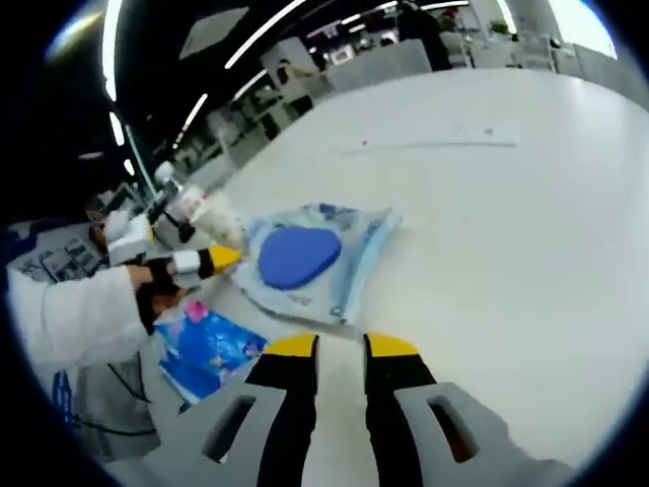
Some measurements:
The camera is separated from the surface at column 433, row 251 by 6.1 inches.
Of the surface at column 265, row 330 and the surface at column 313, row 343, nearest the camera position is the surface at column 313, row 343.
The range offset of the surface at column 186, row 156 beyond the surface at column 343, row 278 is 137.4 inches.
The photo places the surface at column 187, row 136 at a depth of 135.1 inches.
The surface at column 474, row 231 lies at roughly 5.7 inches from the camera.
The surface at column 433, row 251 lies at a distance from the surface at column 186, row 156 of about 204.5 inches.
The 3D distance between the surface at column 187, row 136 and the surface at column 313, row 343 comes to 202.5 inches.
